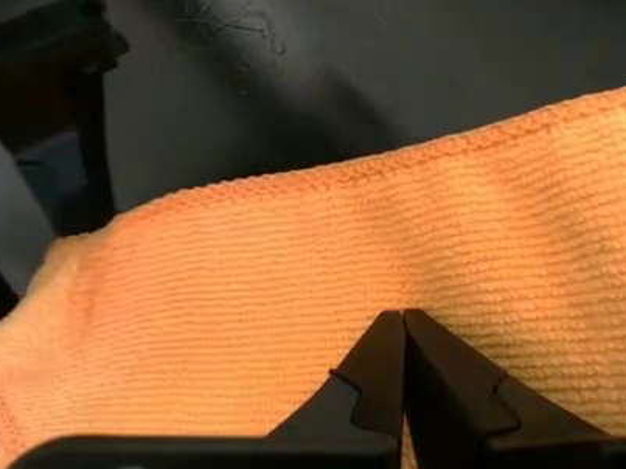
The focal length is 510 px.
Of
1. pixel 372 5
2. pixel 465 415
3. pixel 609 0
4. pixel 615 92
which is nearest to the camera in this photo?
pixel 465 415

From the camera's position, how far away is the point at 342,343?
0.10m

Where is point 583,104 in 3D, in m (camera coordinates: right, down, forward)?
(0.047, -0.023, 0.085)

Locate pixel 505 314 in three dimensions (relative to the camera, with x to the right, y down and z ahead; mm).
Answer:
(35, 15, 88)

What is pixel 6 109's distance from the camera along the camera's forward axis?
0.13 m

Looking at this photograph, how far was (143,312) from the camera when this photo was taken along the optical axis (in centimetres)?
12.0

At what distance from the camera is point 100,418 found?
4.71 inches

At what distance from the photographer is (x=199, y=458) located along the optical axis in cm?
3.4

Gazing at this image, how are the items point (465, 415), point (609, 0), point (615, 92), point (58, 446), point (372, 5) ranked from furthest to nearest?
point (372, 5) > point (609, 0) > point (615, 92) > point (465, 415) > point (58, 446)

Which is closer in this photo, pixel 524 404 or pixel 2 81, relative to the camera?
pixel 524 404

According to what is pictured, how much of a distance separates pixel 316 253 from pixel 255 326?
0.068ft

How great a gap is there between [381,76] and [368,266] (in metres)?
0.05

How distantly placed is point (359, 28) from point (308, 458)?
12.4 cm

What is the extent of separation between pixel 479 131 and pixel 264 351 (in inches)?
2.48

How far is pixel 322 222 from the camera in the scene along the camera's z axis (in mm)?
109

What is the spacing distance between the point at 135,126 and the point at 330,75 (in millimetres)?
62

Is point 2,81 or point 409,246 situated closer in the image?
point 409,246

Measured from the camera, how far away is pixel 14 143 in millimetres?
132

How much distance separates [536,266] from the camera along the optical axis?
8.8cm

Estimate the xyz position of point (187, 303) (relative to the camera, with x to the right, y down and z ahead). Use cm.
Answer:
(-2.8, 1.6, 11.6)

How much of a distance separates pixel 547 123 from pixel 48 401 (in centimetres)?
12.7

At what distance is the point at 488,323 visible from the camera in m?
0.09

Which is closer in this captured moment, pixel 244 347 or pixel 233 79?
pixel 244 347
